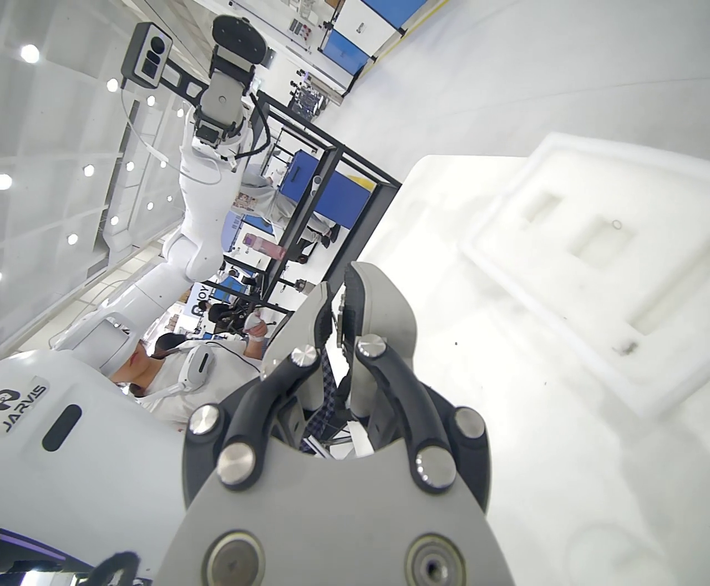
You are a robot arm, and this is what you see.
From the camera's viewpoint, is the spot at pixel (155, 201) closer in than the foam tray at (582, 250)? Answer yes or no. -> No
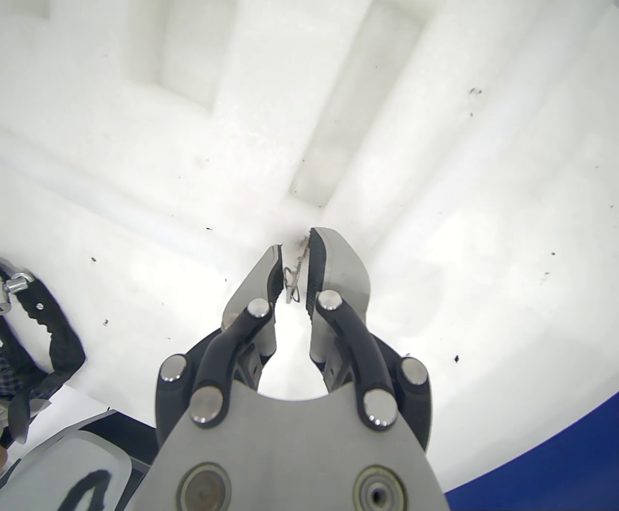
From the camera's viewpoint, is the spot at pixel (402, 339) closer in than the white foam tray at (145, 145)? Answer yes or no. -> No
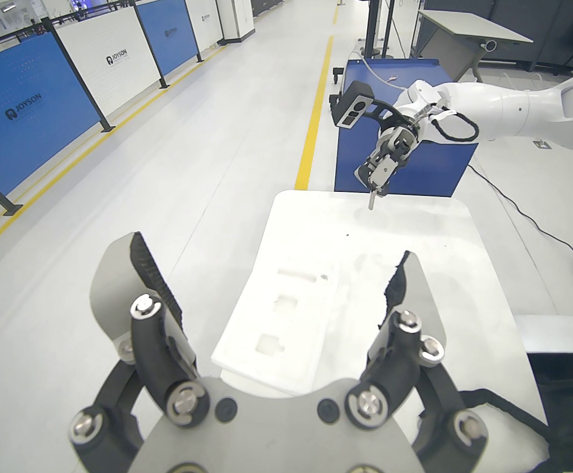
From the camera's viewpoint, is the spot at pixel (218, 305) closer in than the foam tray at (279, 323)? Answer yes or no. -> No
